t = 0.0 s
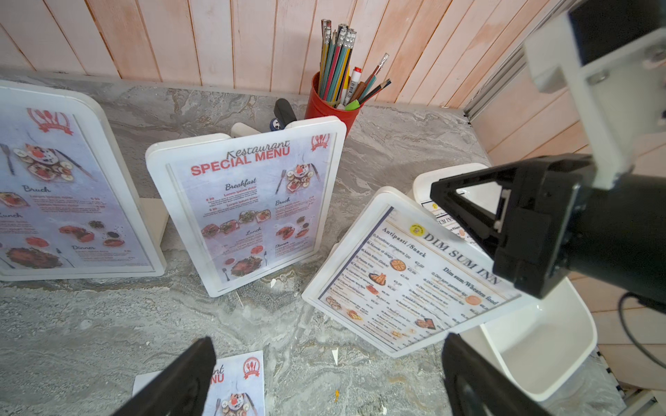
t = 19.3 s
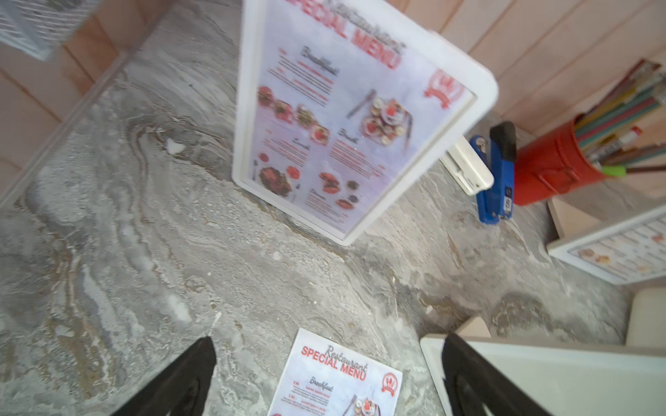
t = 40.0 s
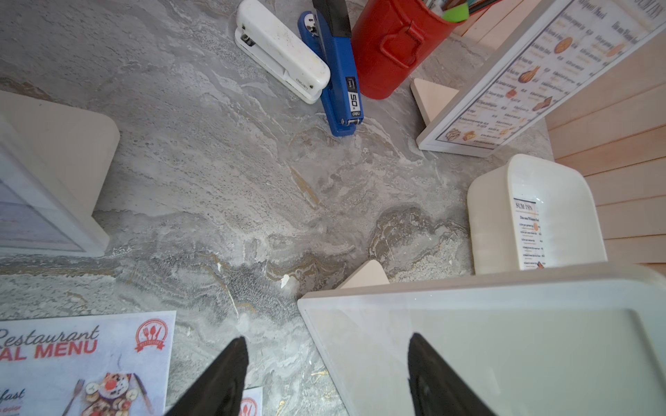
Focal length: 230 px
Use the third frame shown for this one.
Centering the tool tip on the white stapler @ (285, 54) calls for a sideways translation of 4 cm left.
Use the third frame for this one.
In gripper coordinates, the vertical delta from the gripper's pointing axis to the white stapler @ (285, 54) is 11 cm up.
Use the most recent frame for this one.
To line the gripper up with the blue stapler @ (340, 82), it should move 1 cm right and 9 cm up.
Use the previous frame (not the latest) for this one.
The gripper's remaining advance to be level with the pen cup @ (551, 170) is 26 cm.
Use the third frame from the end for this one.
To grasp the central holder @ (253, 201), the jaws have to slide left.
